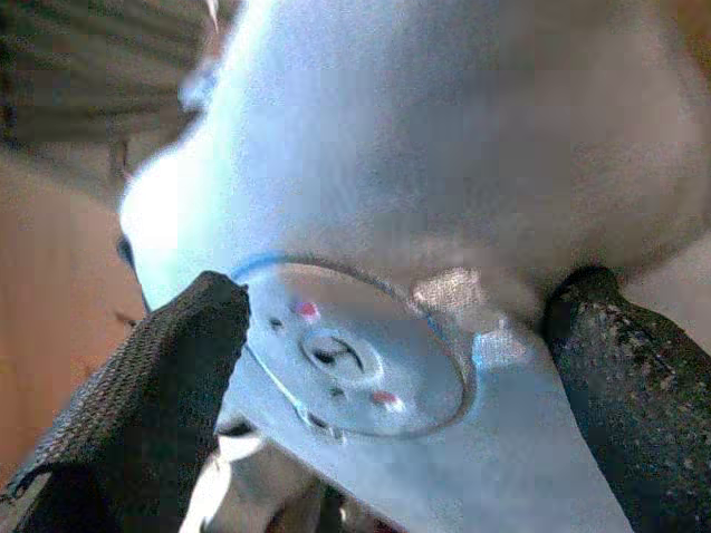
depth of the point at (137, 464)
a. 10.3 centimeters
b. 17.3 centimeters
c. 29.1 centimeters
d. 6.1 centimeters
d
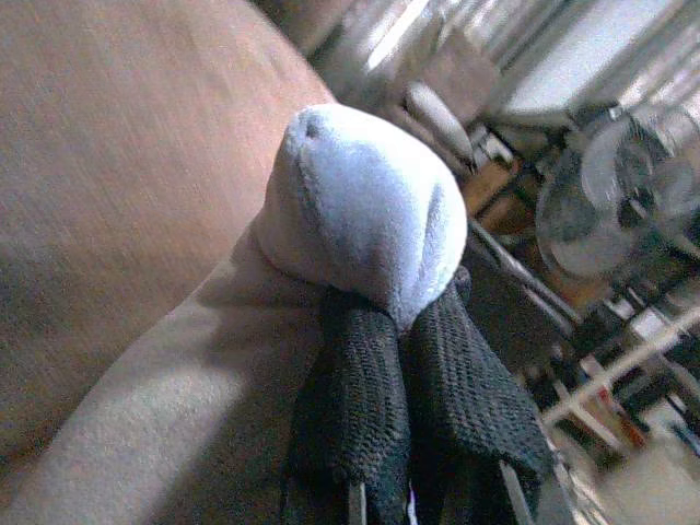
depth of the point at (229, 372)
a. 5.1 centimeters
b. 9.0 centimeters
b
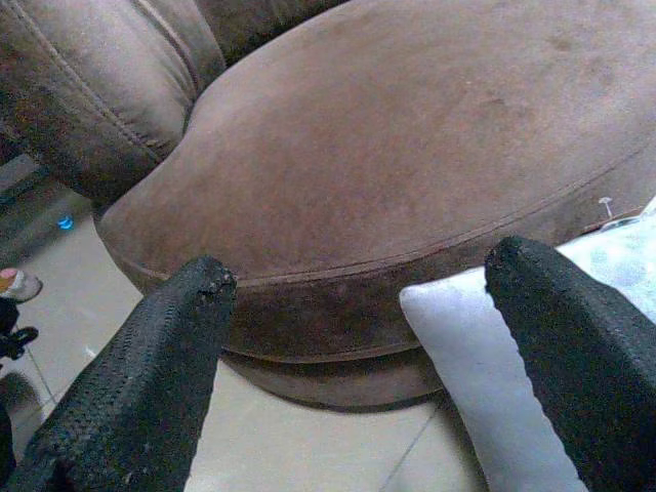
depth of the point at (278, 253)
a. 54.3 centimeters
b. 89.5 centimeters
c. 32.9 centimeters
c
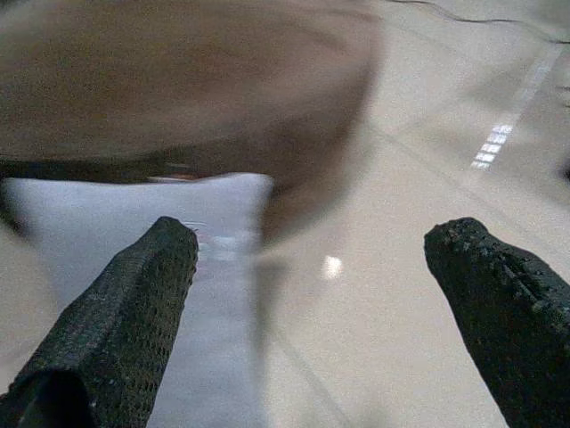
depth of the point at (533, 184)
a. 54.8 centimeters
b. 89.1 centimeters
b
